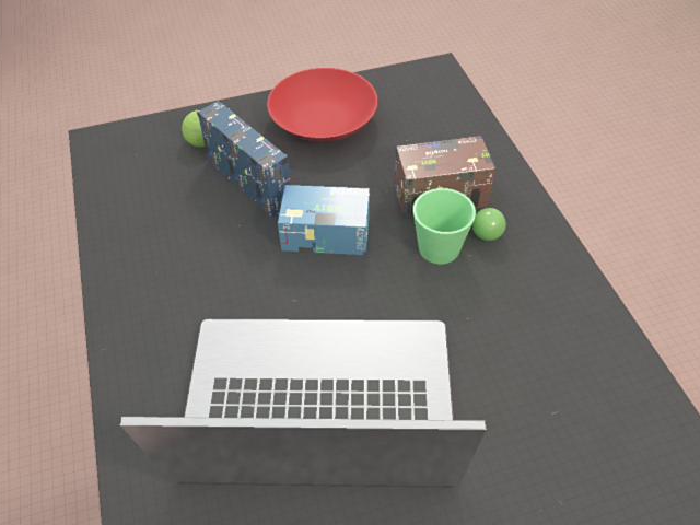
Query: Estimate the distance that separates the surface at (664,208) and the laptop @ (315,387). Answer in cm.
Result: That's roughly 150.9 cm.
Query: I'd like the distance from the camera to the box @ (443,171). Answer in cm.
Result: Around 99.2 cm.
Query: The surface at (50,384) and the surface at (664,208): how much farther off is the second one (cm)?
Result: by 33.1 cm
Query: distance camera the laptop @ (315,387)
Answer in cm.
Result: The depth is 85.6 cm.
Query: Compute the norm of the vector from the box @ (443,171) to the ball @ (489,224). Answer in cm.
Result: It's about 10.0 cm.
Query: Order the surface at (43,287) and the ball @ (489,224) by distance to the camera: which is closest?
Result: The ball @ (489,224), I think.
